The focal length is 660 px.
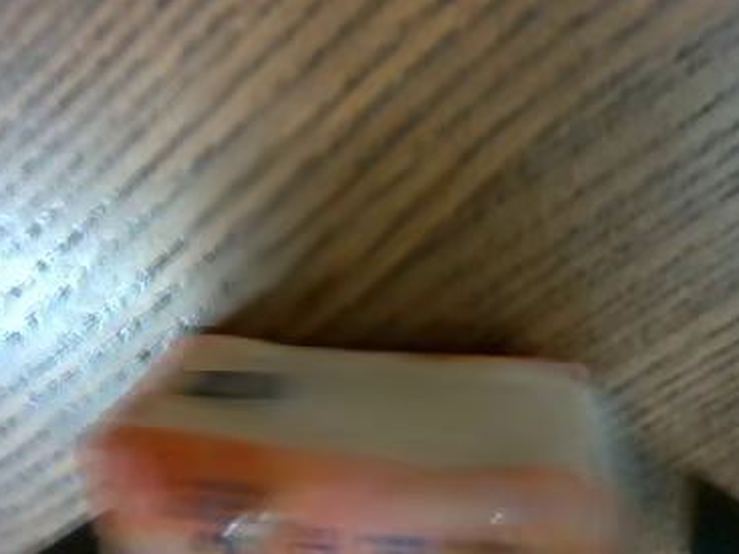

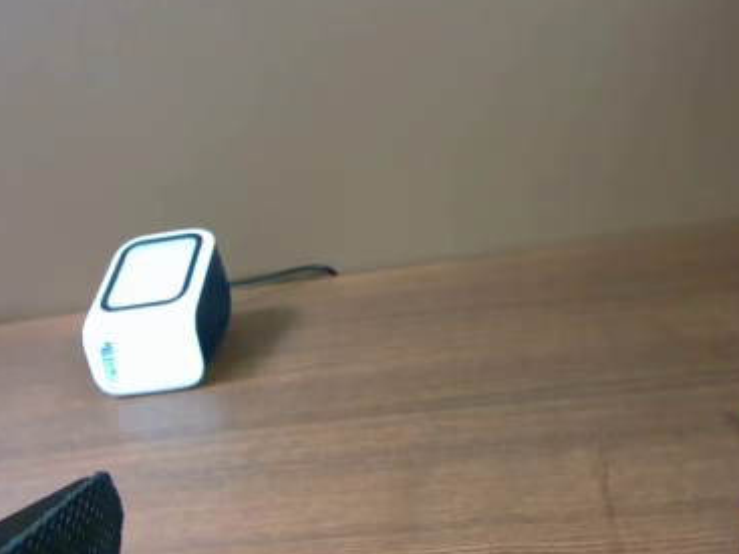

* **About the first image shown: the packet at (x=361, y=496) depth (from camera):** 7 centimeters
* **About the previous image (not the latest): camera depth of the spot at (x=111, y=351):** 9 centimeters
